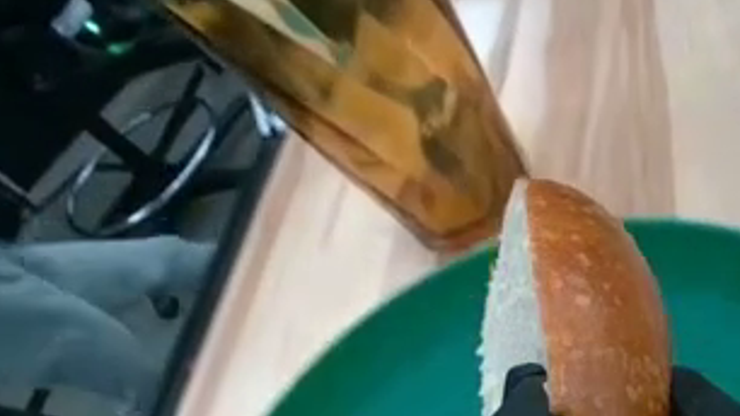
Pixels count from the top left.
- For this photo, is the surface at (337, 54) or the surface at (97, 134) closer to the camera? Reply in plain English.
- The surface at (337, 54) is in front.
- For this photo, is the surface at (567, 66) or the surface at (704, 412) closer to the camera? Reply in plain English.
- The surface at (704, 412) is in front.
- For this photo, is the surface at (226, 131) or the surface at (27, 13) closer to the camera? Reply in plain English.
- The surface at (27, 13) is in front.
- Is the surface at (383, 8) out past 41 centimetres from the camera?
- No.
- Measure how far the surface at (567, 66) and the surface at (383, 8) are from each other. Reply in plain English.
- About 14.3 centimetres, straight-line.
- Roughly how far is the surface at (226, 131) from the surface at (97, 134) in the actual scene? Reply in plain English.
- It comes to 31.6 centimetres.
- Determine the distance from the surface at (337, 54) to the surface at (27, 13). Reply in plain English.
- About 46.1 centimetres apart.
